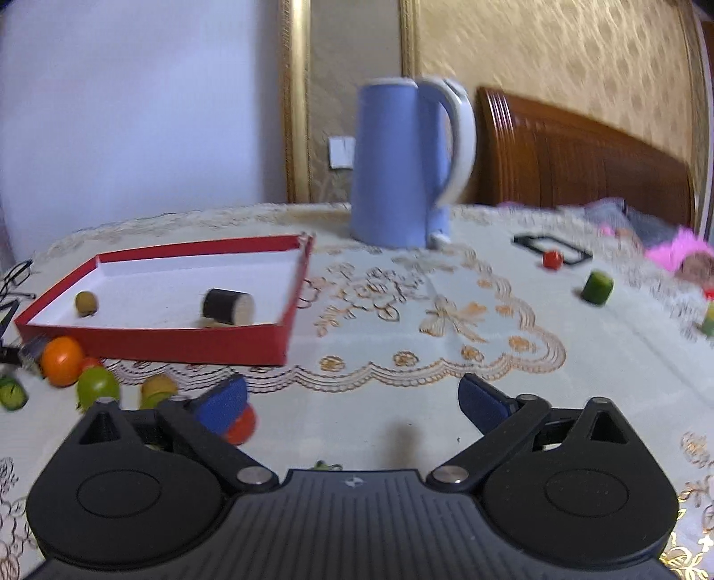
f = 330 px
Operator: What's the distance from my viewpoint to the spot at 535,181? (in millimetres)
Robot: roughly 961mm
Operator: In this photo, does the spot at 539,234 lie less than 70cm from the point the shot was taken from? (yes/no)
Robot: yes
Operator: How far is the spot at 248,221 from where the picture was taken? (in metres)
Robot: roughly 0.58m
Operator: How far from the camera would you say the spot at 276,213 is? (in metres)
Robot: roughly 0.64m
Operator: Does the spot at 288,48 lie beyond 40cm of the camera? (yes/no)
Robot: yes
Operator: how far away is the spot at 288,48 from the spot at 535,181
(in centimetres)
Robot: roughly 88cm
